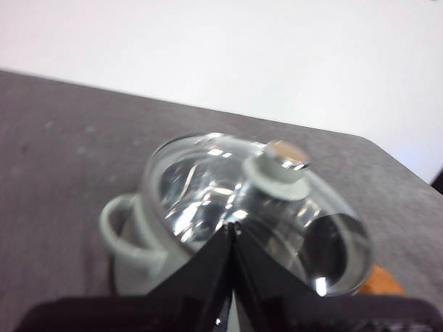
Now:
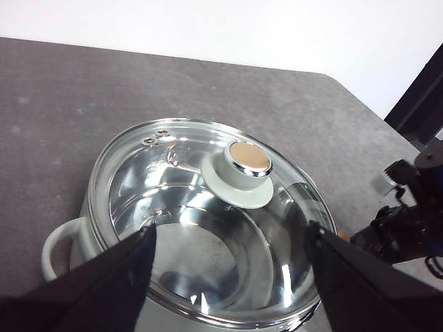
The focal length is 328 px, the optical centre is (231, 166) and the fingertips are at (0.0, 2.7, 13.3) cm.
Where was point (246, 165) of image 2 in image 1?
[286, 157]
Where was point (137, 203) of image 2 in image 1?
[181, 211]
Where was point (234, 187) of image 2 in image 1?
[274, 181]
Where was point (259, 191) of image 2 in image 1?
[295, 187]
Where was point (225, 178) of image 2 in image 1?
[267, 172]
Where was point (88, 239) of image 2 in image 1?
[144, 220]
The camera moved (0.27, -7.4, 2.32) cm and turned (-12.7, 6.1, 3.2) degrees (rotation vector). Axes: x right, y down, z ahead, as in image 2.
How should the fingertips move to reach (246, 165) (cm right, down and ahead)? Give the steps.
In image 1: (286, 157)
Lens distortion: small
With the camera's turn undone = (286, 157) rotated by (12.7, -6.1, -3.2) degrees = (249, 81)
Shift in y = 81 - 165 = -84 px
Pixels from centre = 81 - 166 = -85 px
Depth = (focal length * move down - pixels from centre * move ahead) / shift = (328 * (-7.4) - (-85) * 2.32) / (-84) = (-2427.2 - (-197.2)) / (-84) = -2230 / (-84) = 26.5 cm
Right of the camera = (x - centre x) * depth / focal length = (246 - 231) * 26.5 / 328 = 1.2 cm
Down from the camera = (y - centre y) * depth / focal length = (165 - 166) * 26.5 / 328 = -0.1 cm
From the fingertips = (right, down, depth) - fingertips = (1.2, -0.1, 26.5) - (0.0, 2.7, 13.3) = (1.2, -2.8, 13.2) cm
Would the fingertips close on that exact spot? no
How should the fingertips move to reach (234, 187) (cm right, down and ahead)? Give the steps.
In image 1: (274, 181)
Lens distortion: small
With the camera's turn undone = (274, 181) rotated by (12.7, -6.1, -3.2) degrees = (238, 106)
Shift in y = 106 - 187 = -81 px
Pixels from centre = 106 - 166 = -60 px
Depth = (focal length * move down - pixels from centre * move ahead) / shift = (328 * (-7.4) - (-60) * 2.32) / (-81) = (-2427.2 - (-139.2)) / (-81) = -2288 / (-81) = 28.2 cm
Right of the camera = (x - centre x) * depth / focal length = (234 - 231) * 28.2 / 328 = 0.3 cm
Down from the camera = (y - centre y) * depth / focal length = (187 - 166) * 28.2 / 328 = 1.8 cm
From the fingertips = (right, down, depth) - fingertips = (0.3, 1.8, 28.2) - (0.0, 2.7, 13.3) = (0.3, -0.9, 14.9) cm
Would the fingertips close on that exact spot? no
